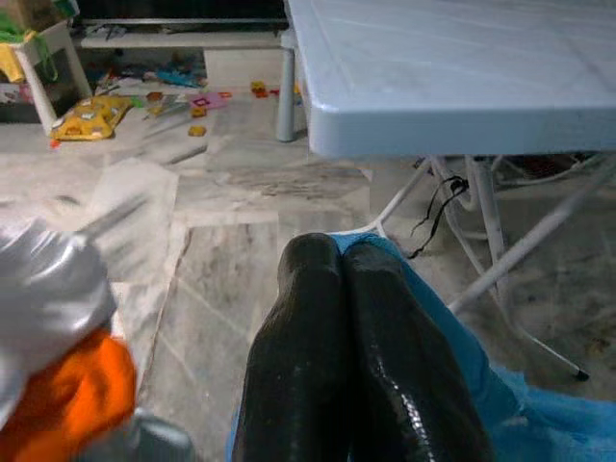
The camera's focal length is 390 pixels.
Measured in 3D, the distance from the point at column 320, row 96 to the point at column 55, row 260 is 24.3 centimetres.
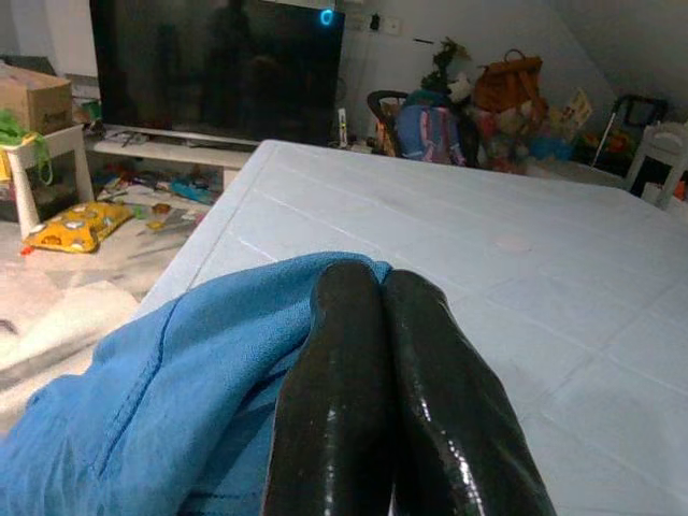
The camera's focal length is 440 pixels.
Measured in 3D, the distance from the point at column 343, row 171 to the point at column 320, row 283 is 76.5 centimetres.
